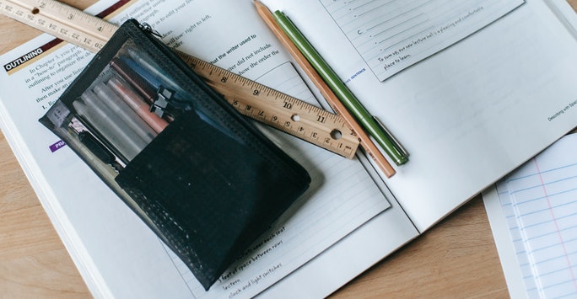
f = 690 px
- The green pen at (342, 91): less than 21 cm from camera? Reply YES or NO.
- NO.
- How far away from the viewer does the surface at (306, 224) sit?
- I'd estimate 49.3 cm.
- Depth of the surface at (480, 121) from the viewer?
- I'd say 49.6 cm.
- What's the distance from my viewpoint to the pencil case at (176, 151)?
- It's about 47.6 cm away.
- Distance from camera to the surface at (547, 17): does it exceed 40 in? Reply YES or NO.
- NO.
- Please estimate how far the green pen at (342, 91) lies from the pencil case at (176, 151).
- Roughly 12.7 cm in a straight line.
